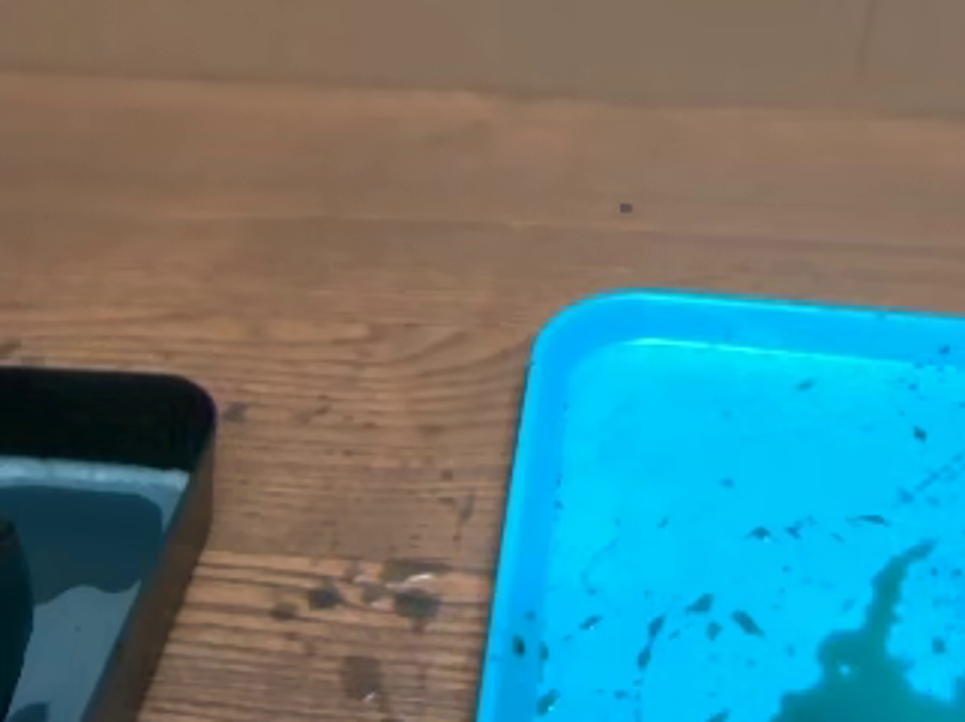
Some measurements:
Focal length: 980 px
* **the tray located at <783, 456> lateral offset from the jaws (centimeters; count left as positive):** -9.8
* **end effector approach offset of the tray located at <783, 456> (centimeters):** 19.6
